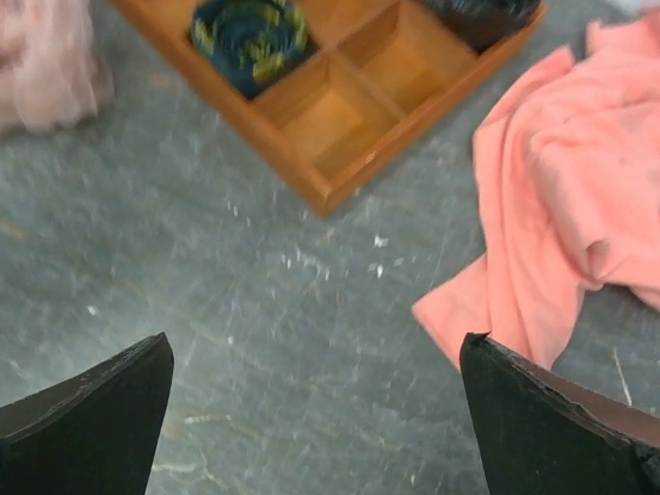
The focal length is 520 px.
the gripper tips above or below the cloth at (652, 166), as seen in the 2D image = below
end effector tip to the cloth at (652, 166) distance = 15.5 inches
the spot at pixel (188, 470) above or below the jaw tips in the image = below
